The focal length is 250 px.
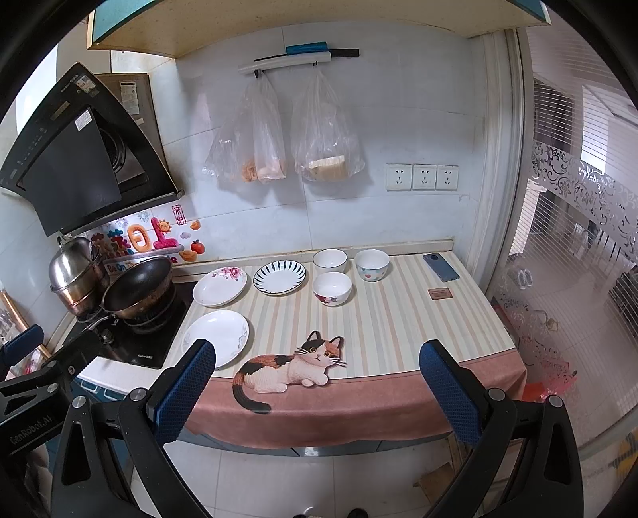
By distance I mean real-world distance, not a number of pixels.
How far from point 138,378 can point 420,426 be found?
2.453 feet

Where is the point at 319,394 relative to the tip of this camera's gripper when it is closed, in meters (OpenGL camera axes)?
(-0.001, -0.221, -0.344)

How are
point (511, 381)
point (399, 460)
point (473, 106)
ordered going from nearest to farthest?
point (511, 381), point (473, 106), point (399, 460)

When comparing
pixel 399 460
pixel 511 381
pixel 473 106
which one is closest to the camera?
pixel 511 381

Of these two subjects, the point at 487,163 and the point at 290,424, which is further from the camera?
the point at 487,163

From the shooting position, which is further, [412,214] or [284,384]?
[412,214]

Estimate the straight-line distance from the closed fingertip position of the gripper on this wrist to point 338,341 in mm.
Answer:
473

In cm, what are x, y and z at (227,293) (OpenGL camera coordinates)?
(-29.7, -6.9, -76.2)

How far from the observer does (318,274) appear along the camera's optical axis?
0.763m

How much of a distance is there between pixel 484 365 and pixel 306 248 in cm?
65.1

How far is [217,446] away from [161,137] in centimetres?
121.3

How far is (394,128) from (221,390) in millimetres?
808

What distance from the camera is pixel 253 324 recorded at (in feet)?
2.131

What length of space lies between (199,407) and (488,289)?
3.128 feet

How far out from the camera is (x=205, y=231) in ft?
2.568

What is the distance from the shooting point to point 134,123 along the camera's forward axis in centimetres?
39.2

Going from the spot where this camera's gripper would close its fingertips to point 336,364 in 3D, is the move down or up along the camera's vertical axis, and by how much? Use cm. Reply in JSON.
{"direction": "down", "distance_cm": 17.3}

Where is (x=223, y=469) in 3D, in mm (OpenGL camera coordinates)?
(-442, -914, -799)

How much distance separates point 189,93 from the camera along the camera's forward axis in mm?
496

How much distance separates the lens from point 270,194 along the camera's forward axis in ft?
2.349

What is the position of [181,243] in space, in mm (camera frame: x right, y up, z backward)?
(-507, 105, -805)

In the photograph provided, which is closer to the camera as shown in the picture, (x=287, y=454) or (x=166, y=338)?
(x=166, y=338)

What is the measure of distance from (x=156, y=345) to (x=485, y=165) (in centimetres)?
111.4

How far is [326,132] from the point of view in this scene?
0.540 meters

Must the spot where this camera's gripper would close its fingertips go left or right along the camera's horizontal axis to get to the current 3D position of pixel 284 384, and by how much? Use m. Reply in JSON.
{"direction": "left", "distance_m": 0.078}

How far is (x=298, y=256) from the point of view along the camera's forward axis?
84.3cm

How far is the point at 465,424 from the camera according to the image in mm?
66
